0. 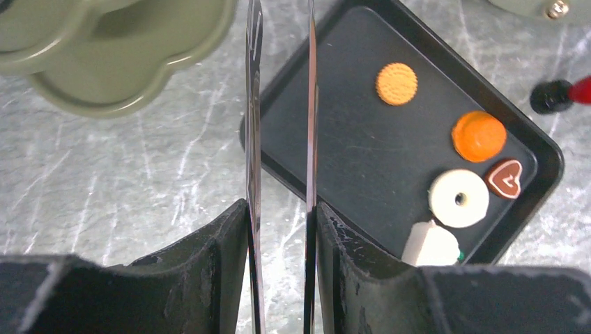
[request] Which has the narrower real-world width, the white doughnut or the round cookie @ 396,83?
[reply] the round cookie
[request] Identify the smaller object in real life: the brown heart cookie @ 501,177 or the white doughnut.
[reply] the brown heart cookie
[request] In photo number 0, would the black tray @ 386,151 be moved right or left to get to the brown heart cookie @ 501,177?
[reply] right
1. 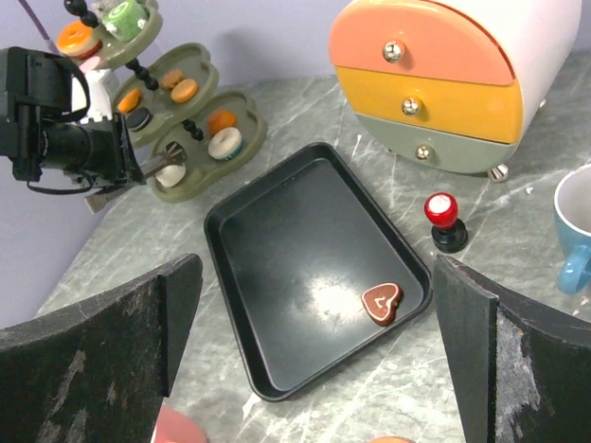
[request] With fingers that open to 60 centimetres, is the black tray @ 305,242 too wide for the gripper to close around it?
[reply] no
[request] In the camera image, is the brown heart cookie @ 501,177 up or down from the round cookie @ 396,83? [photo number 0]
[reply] down
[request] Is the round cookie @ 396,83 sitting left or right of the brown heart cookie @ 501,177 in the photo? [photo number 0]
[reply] left
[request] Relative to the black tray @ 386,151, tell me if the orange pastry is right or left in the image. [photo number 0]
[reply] right
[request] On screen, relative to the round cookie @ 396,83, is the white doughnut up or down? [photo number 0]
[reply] down
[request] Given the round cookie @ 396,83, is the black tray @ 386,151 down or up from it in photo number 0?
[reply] down
